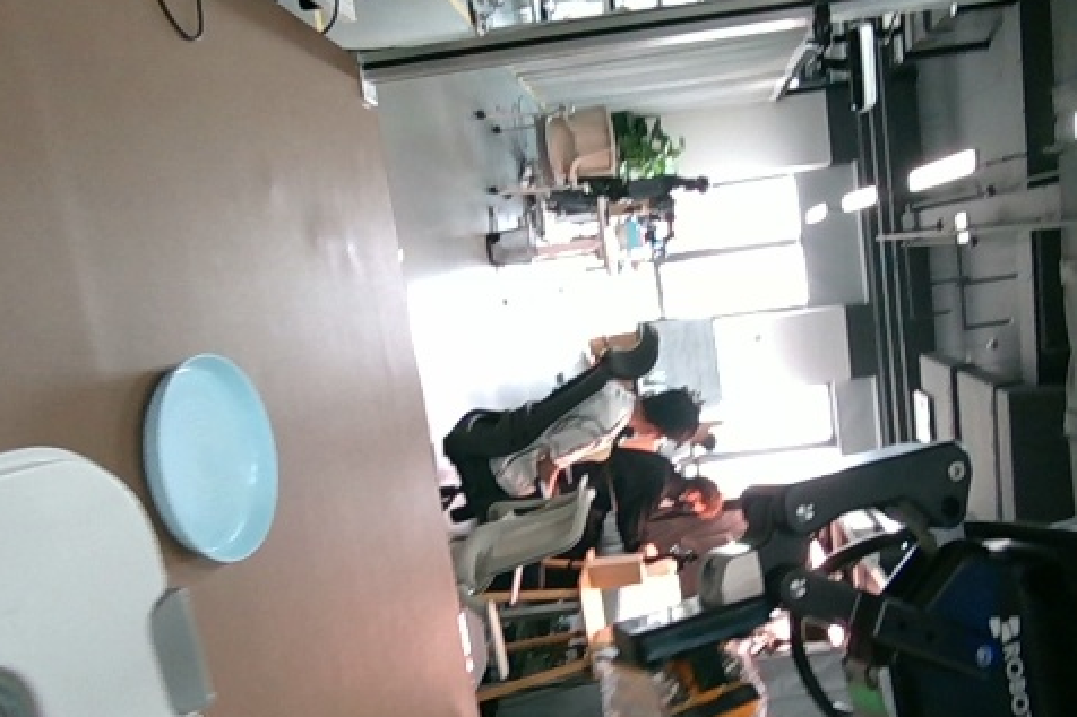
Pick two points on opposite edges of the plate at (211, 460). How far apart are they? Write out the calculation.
Real size ≈ 18.2 cm
Opposite edges: (211, 356), (211, 557)
Apparent size = 557 - 356 = 201 px
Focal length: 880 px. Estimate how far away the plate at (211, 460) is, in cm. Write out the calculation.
Distance = focal length × real size / apparent size = 880 × 18.2 / 201 = 79.7 cm
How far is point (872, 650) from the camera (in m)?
0.268
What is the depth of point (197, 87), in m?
0.848
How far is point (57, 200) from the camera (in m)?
0.632
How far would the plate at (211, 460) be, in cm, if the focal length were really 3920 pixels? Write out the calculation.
Distance = focal length × real size / apparent size = 3920 × 18.2 / 201 = 354.9 cm
